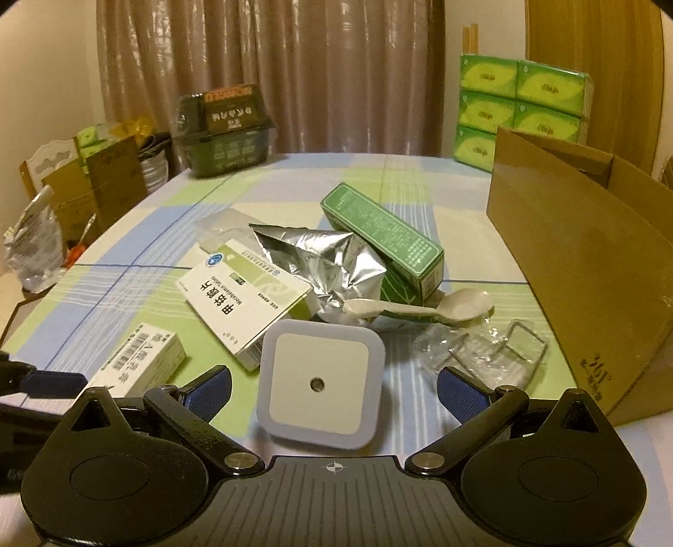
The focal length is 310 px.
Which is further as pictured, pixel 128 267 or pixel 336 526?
pixel 128 267

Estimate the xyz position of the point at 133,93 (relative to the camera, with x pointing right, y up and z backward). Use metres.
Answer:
(-1.126, 1.032, -1.309)

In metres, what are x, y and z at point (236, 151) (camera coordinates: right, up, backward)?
(-0.193, 0.239, -0.571)

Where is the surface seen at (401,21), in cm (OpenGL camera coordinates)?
(28.8, 112.2, -106.7)

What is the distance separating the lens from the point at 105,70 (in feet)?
3.84

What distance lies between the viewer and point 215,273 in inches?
10.10

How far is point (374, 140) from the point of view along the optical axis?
1.43 m

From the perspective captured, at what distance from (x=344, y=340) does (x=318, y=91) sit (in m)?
1.47

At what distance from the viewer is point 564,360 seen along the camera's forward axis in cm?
20.0

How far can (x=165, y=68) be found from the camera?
1209 mm

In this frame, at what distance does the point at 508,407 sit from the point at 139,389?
20.2 centimetres

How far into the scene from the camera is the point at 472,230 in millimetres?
372

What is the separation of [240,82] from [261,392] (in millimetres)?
1500

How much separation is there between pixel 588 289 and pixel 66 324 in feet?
1.55

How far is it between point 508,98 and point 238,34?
1.26 m

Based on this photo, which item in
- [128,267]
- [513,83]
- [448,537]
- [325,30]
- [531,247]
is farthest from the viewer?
[325,30]

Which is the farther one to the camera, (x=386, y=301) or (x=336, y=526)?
(x=386, y=301)

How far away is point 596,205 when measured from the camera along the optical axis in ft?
0.53

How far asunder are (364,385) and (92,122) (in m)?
2.14

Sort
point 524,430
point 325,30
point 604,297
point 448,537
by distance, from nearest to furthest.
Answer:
point 448,537
point 524,430
point 604,297
point 325,30

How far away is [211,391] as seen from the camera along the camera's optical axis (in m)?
0.11

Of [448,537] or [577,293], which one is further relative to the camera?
[577,293]

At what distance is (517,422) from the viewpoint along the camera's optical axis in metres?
0.07
